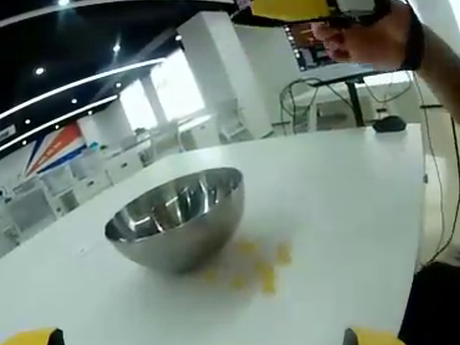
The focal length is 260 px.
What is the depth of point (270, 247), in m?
0.317
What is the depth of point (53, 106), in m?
4.979
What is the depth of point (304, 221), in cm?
33.8
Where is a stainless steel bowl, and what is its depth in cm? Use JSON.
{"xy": [163, 242], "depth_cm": 25.4}
